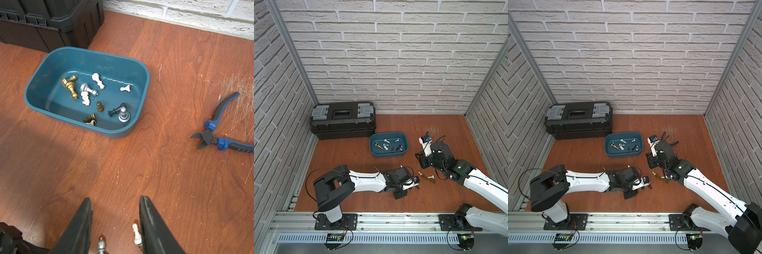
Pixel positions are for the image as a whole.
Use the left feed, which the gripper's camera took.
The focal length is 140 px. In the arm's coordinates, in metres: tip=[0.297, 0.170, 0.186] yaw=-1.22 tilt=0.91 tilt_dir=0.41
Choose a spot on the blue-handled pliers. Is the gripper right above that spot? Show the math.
Blue-handled pliers: at (211, 134)
Going straight down, the gripper lands at: (125, 201)
Error right in the image ≈ 0.165 m
Error up in the image ≈ 0.109 m
Image right, in the arm's axes = (cos(yaw), sin(yaw)) = (cos(-1.22), sin(-1.22)) = (0.344, -0.939)
Image up, in the arm's axes = (-sin(yaw), cos(yaw)) = (0.939, 0.344)
Move = error right × image right + error up × image up = 0.165 × (0.344, -0.939) + 0.109 × (0.939, 0.344) = (0.159, -0.117) m
Target = tip + move = (0.297, 0.170) + (0.159, -0.117) = (0.456, 0.053) m
Distance to move = √(0.159² + (-0.117)²) = 0.197 m
Lined up (within 0.02 m)? 0.197 ≥ 0.02, so no
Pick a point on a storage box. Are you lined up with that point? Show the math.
Storage box: at (57, 63)
Going straight down, the gripper lands at: (125, 201)
Error right in the image ≈ -0.166 m
Error up in the image ≈ 0.285 m
Image right, in the arm's axes = (cos(yaw), sin(yaw)) = (cos(-1.22), sin(-1.22)) = (0.344, -0.939)
Image up, in the arm's axes = (-sin(yaw), cos(yaw)) = (0.939, 0.344)
Move = error right × image right + error up × image up = -0.166 × (0.344, -0.939) + 0.285 × (0.939, 0.344) = (0.211, 0.254) m
Target = tip + move = (0.297, 0.170) + (0.211, 0.254) = (0.508, 0.424) m
Distance to move = √(0.211² + 0.254²) = 0.330 m
Lined up (within 0.02 m)? 0.330 ≥ 0.02, so no
